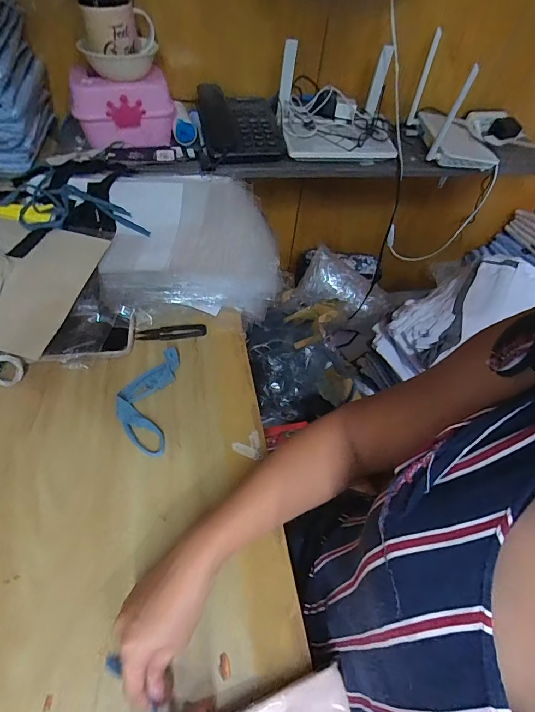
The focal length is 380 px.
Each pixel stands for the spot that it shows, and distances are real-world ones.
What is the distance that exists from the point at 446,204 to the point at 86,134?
2.988 feet

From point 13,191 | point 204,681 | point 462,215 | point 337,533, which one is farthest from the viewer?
point 462,215

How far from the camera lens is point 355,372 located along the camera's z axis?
35.77 inches

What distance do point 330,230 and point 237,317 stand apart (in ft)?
2.58

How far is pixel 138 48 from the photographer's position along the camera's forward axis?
2.082ft

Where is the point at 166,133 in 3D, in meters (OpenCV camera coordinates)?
(-0.193, -0.427, 0.722)

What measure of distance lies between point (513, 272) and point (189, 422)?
81.2 cm

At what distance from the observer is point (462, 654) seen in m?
0.17

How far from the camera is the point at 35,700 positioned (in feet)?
1.02

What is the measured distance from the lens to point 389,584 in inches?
8.36

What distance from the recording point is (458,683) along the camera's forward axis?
0.17 m

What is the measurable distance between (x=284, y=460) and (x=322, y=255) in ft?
2.50

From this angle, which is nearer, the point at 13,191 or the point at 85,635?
the point at 85,635

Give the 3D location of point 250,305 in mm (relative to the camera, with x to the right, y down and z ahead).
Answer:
(-27, -79, 586)

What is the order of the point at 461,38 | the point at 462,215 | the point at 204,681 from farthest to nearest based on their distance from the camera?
the point at 462,215
the point at 461,38
the point at 204,681

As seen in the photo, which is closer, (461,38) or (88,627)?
(88,627)

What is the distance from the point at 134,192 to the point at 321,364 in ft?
1.68

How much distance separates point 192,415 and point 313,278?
0.63 metres

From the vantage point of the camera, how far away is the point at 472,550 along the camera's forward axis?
0.18 meters

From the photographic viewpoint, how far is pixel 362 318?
40.55 inches

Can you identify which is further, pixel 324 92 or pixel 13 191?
pixel 324 92

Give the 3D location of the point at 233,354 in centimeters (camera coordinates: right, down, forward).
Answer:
(-4.8, -0.3, 53.8)

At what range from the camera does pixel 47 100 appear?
2.430 ft
